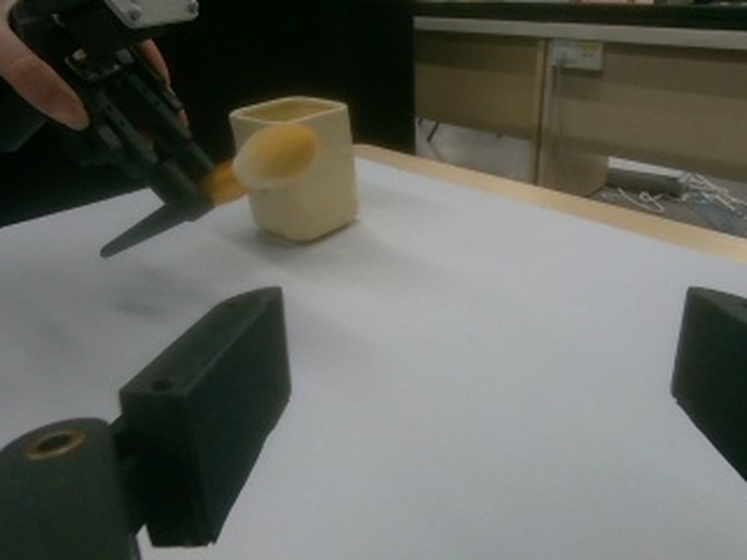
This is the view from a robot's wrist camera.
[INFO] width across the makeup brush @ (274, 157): 0.030 m.
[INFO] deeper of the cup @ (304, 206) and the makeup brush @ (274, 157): The cup.
